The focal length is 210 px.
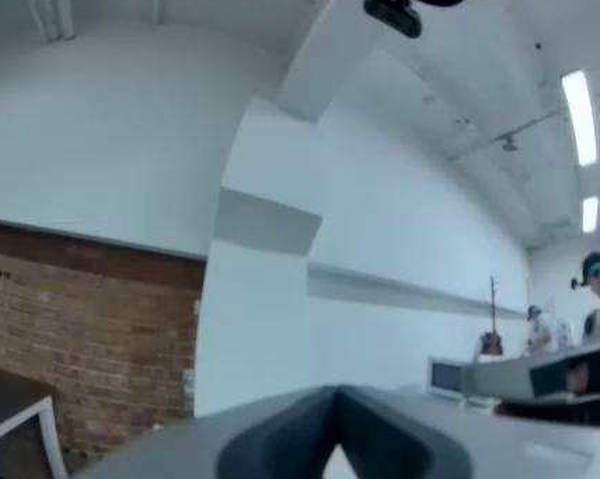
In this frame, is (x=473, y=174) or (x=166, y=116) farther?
(x=473, y=174)

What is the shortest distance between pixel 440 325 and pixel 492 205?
2597 mm

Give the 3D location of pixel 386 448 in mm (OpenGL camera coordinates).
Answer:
(30, -79, -51)

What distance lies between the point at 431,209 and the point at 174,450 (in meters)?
1.92

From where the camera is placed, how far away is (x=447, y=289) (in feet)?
4.42

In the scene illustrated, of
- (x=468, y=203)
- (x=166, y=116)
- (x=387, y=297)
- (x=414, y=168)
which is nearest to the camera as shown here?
(x=166, y=116)

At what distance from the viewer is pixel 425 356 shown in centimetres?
124.6

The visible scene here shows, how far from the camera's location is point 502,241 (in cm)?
239.0

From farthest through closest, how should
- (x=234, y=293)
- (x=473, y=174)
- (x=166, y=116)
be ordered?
1. (x=473, y=174)
2. (x=166, y=116)
3. (x=234, y=293)

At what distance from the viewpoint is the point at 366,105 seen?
65.11 inches

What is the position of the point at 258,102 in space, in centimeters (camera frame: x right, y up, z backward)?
(-19.8, 62.0, -91.1)

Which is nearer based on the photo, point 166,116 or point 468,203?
point 166,116

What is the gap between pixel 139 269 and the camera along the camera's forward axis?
81.3 cm

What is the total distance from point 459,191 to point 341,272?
6.324ft

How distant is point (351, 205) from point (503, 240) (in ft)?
10.32

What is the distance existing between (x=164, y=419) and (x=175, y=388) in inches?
6.04

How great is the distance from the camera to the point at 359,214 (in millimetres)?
1179

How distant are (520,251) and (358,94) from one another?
4.37m

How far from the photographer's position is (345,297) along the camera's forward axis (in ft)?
3.74

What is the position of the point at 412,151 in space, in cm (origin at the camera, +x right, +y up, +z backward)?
(99.5, 84.2, -174.3)

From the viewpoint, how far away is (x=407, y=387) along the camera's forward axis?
1101 millimetres

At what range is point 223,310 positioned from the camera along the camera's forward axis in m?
0.73

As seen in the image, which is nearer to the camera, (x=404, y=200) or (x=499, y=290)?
(x=404, y=200)
